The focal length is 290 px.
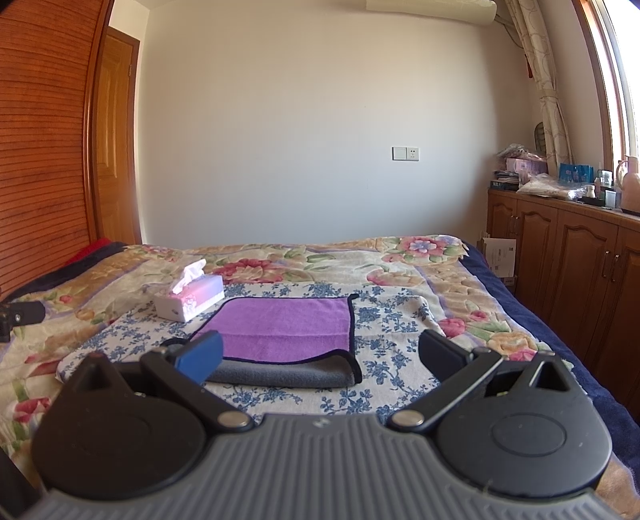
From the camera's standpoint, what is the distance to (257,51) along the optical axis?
1.443m

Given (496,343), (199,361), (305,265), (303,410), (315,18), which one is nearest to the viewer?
(199,361)

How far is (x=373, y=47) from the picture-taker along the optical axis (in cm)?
139.9

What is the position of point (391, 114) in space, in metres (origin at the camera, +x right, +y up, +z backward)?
(0.396, 0.847, -1.519)

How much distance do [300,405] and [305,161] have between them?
1.522m

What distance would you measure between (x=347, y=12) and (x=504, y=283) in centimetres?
181.5

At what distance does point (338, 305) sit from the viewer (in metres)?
0.569

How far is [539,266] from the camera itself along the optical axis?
1.076 metres

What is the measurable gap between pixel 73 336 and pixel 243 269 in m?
0.547

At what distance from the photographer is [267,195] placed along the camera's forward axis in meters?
1.707

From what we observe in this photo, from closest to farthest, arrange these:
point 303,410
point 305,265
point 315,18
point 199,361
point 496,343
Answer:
1. point 199,361
2. point 303,410
3. point 496,343
4. point 305,265
5. point 315,18

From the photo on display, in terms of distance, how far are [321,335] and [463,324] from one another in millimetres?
277

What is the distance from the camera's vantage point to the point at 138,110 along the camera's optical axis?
1574 millimetres

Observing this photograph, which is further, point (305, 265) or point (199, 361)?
point (305, 265)

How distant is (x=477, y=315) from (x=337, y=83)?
150.2cm

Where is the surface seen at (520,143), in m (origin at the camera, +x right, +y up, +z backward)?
(1.257, 0.756, -1.463)

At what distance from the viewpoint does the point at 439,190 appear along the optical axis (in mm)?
1617

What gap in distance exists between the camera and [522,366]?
74 mm

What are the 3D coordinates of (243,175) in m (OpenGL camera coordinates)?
(-0.477, 0.518, -1.680)

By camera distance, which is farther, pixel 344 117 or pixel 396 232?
pixel 396 232

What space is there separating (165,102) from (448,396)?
2143 mm

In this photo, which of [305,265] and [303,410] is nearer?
[303,410]

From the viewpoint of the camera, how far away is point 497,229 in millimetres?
1490
